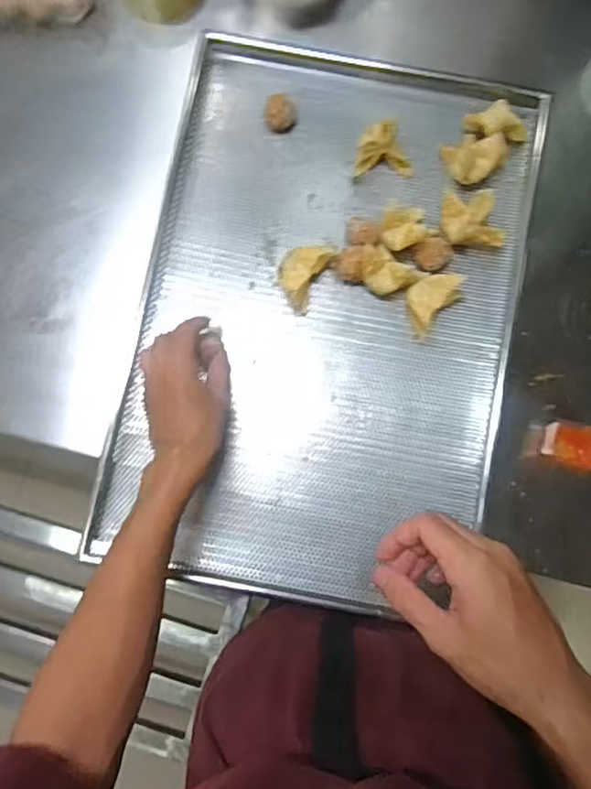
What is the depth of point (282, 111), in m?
0.68
